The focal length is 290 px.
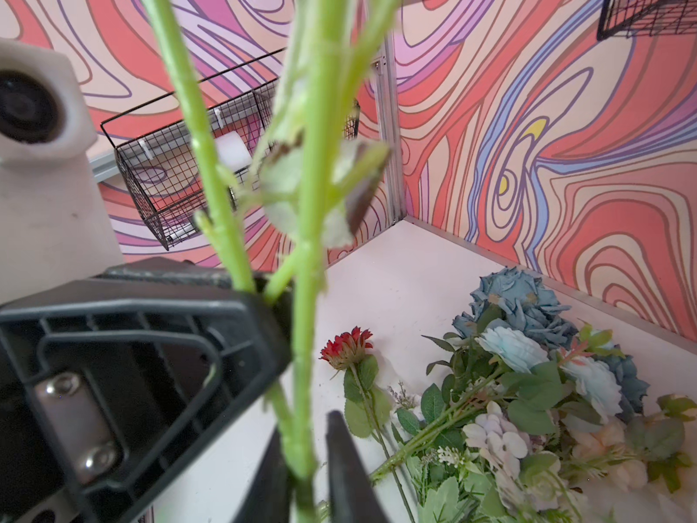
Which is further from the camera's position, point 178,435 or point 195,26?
point 195,26

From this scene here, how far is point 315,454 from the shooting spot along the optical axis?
7.4 centimetres

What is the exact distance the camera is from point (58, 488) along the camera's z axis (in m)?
0.078

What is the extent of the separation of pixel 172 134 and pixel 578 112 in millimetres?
610

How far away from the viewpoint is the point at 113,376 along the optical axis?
7.8 centimetres

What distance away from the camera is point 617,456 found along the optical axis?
333mm

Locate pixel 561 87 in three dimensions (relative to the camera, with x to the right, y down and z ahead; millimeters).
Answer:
(298, -231, 460)

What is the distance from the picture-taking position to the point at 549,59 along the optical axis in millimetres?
454

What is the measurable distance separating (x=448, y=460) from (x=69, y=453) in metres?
0.334

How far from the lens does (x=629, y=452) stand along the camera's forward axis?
1.090 ft

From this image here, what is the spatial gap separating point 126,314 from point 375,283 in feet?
1.951

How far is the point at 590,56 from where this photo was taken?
1.387ft

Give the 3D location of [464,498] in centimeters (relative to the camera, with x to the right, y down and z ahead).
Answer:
(11.7, 22.9, 32.0)

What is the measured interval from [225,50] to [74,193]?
494 mm

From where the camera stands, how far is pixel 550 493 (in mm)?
281

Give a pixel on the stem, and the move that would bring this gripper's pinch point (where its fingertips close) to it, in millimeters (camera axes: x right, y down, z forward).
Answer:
[305,362], offset (4, -30, -31)

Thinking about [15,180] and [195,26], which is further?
[195,26]

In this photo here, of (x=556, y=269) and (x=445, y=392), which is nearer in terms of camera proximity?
(x=445, y=392)
